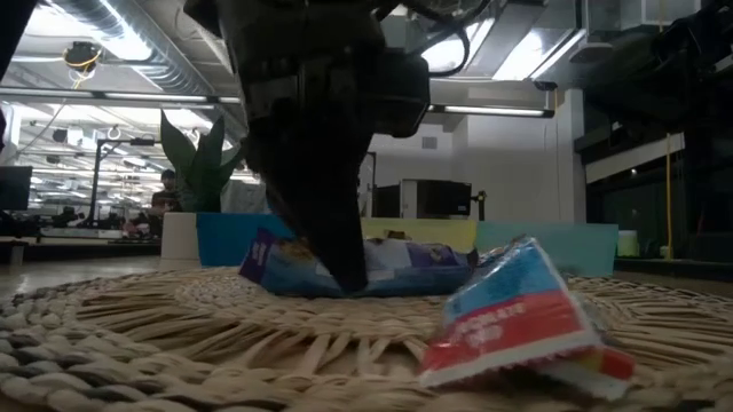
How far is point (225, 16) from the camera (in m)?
0.220
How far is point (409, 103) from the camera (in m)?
0.223
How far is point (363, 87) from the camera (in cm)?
21.0
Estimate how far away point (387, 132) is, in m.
0.255
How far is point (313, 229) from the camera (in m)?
0.184
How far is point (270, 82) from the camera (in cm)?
16.1
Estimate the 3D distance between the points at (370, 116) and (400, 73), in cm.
3.3
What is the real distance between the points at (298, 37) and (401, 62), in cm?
10.4
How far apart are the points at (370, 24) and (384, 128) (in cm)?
11.7
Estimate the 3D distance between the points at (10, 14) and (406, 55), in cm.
40.0
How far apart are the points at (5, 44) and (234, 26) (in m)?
0.400
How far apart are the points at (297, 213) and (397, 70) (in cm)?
10.3
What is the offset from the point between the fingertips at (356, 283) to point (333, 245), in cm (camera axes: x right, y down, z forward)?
-1.1, -2.1, -1.2
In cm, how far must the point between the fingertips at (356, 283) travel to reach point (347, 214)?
3.8
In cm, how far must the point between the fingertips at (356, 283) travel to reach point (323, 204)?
4.6
